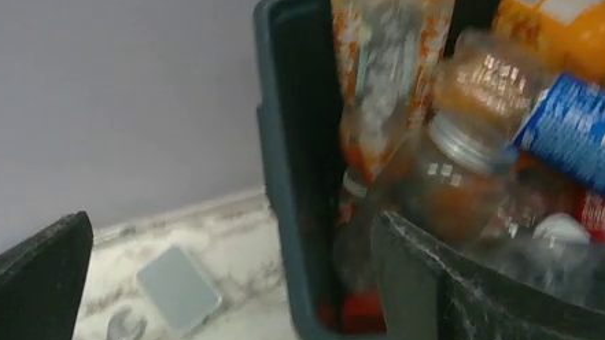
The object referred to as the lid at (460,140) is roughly 2 inches long.
